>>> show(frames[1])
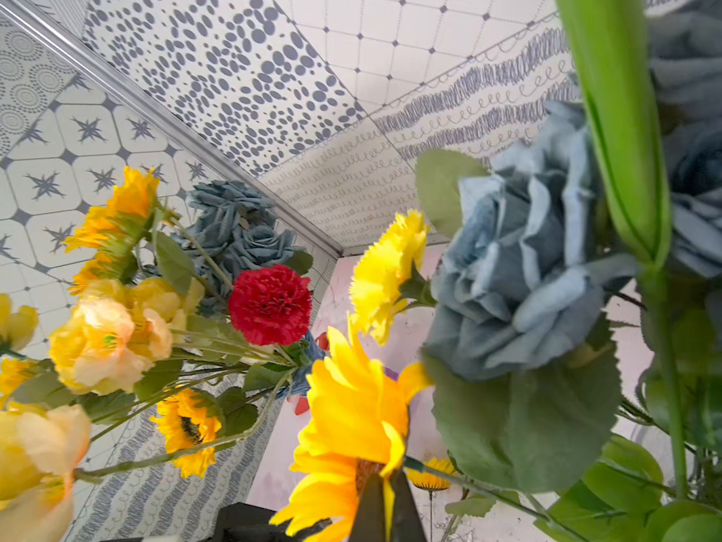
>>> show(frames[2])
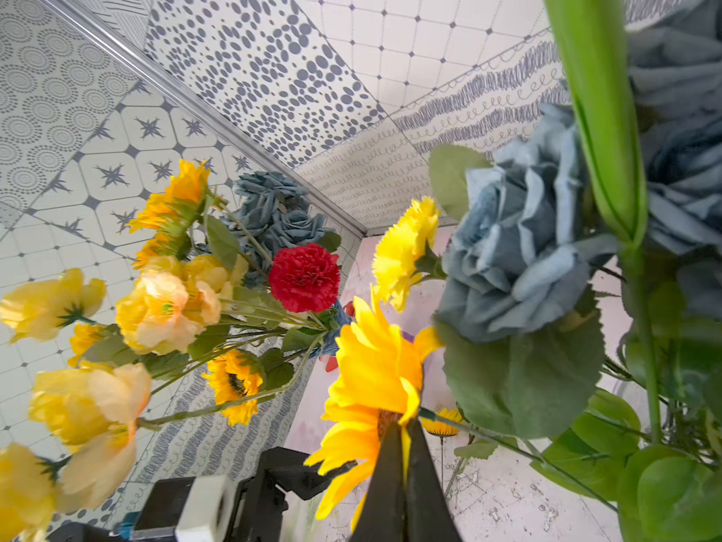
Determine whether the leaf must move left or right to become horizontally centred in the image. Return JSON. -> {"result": "right"}
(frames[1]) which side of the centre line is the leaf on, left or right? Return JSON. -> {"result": "left"}
